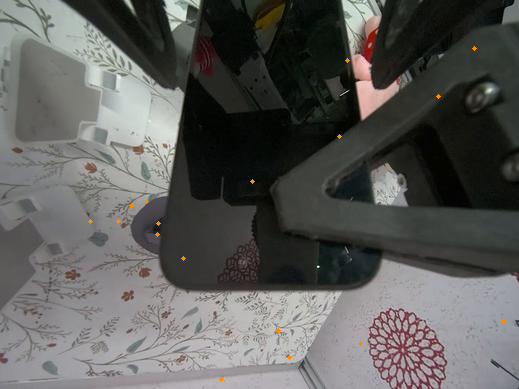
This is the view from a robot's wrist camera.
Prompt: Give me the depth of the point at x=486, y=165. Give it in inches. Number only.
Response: 2.3

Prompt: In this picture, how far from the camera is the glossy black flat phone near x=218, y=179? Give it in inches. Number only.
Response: 3.1

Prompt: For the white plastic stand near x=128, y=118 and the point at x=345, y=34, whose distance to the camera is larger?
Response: white plastic stand near x=128, y=118

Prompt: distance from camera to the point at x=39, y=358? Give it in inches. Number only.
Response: 12.0

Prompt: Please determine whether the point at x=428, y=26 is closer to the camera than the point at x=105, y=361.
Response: yep

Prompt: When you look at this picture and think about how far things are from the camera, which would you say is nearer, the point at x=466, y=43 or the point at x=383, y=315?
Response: point at x=466, y=43

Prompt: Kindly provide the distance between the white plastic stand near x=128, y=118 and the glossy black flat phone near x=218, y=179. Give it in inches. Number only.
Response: 9.5

